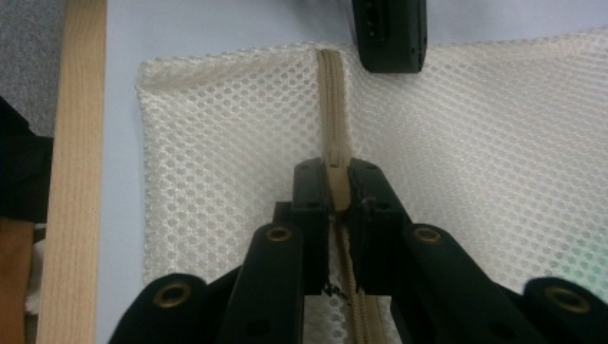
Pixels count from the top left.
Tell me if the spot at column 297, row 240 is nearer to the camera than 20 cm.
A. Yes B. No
A
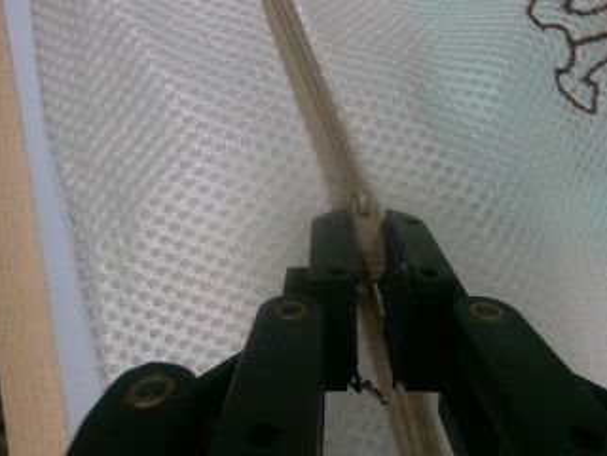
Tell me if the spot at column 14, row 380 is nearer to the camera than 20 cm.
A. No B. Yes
B
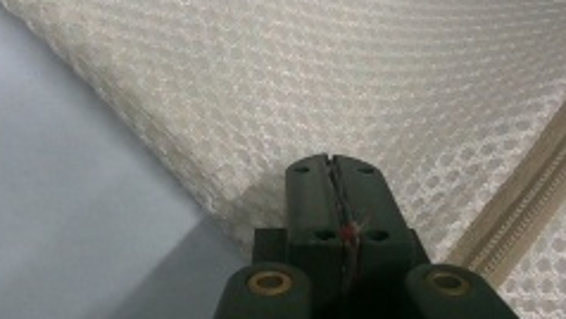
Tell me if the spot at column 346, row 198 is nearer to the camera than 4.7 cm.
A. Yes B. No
B
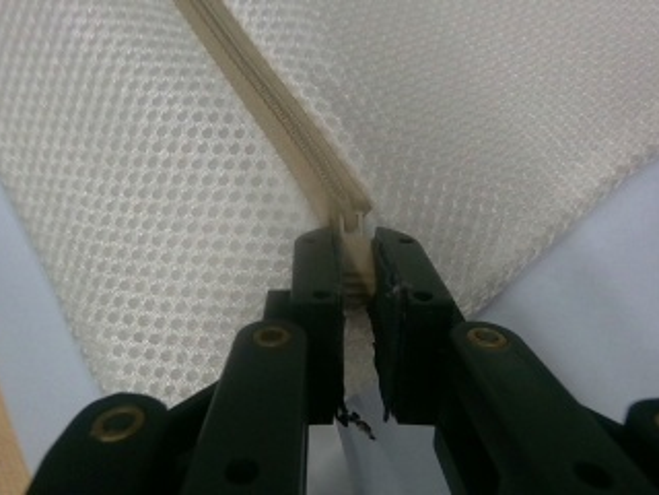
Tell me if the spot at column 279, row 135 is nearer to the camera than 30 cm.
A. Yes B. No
A
